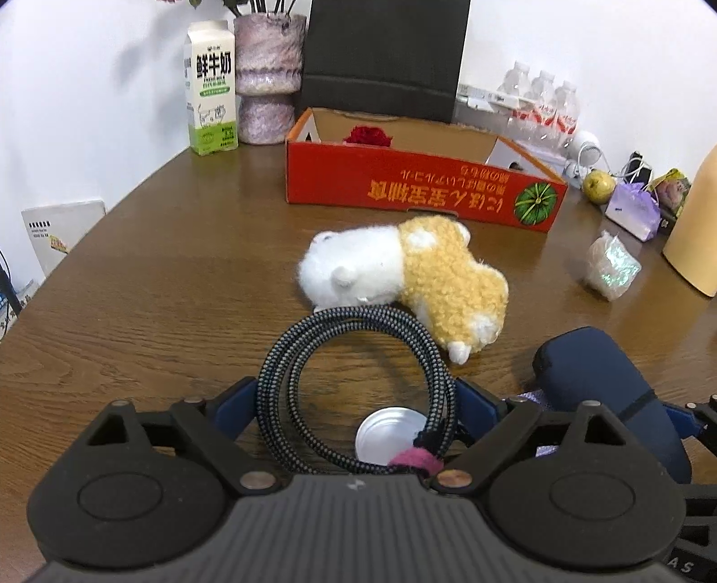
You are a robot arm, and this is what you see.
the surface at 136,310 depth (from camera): 8 inches
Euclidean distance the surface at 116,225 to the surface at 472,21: 27 inches
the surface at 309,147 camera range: 12 inches
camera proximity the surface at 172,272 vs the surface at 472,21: The surface at 172,272
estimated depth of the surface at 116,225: 12 inches
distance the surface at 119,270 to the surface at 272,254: 6 inches
